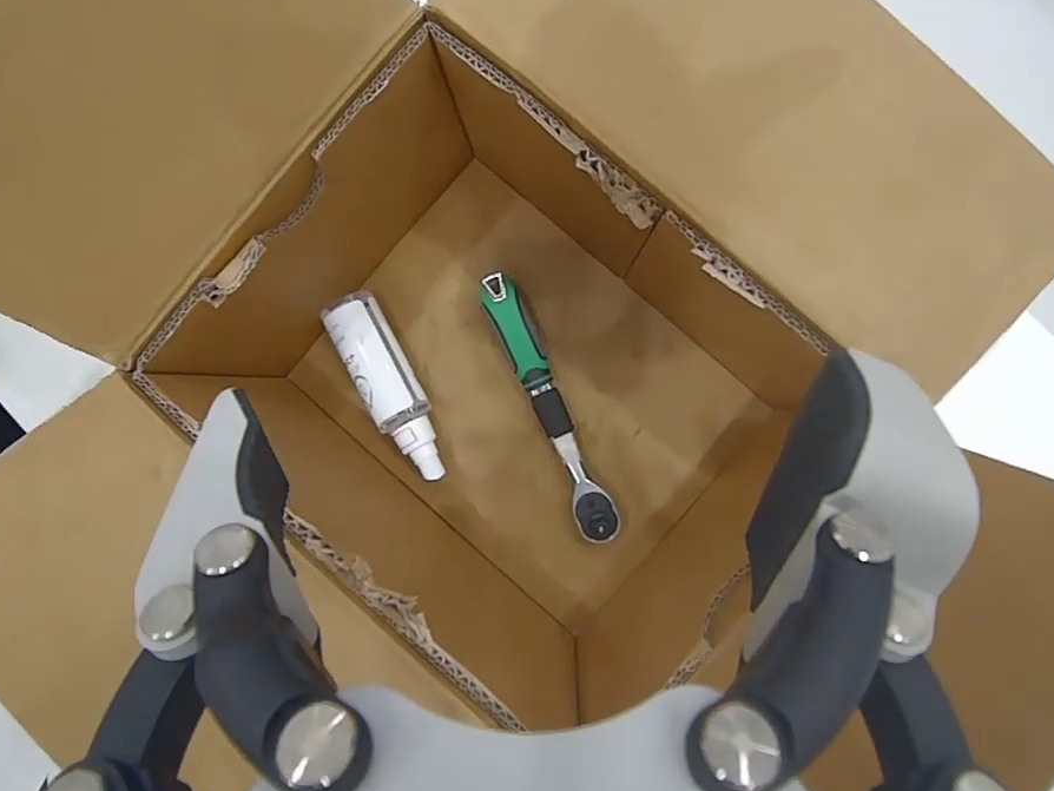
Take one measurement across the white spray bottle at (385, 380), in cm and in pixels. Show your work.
Real span ≈ 13.6 cm
Opposite edges: (343, 301), (438, 480)
Apparent span = √((438 - 343)² + (480 - 301)²) = 203 px
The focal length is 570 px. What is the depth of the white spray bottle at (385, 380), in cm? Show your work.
Distance = focal length × real span / apparent span = 570 × 13.6 / 203 = 38.2 cm
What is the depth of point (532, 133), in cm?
29.7
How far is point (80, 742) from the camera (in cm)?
22.6
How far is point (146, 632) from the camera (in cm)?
7.6
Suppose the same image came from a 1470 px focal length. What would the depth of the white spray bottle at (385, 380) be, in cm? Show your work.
Distance = focal length × real span / apparent span = 1470 × 13.6 / 203 = 98.5 cm
